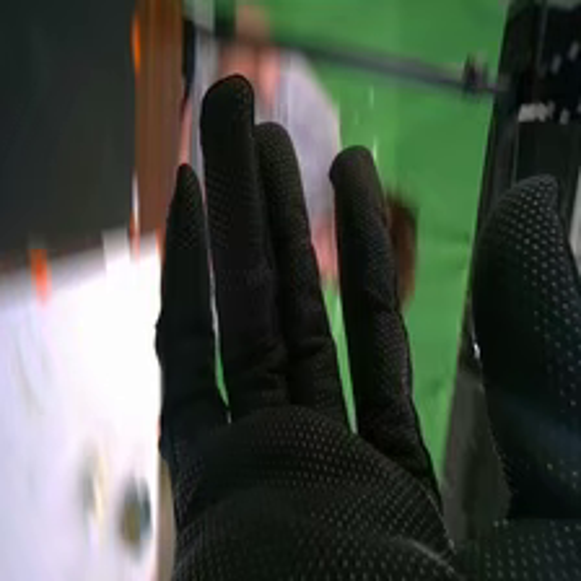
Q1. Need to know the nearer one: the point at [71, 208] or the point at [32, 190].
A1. the point at [32, 190]

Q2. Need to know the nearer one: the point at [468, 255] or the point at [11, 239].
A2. the point at [11, 239]

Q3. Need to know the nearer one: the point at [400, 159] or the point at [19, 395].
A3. the point at [19, 395]

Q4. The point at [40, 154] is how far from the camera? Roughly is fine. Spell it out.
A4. one hundred ninety-five millimetres

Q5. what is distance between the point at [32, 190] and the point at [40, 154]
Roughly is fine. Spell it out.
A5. fifteen millimetres

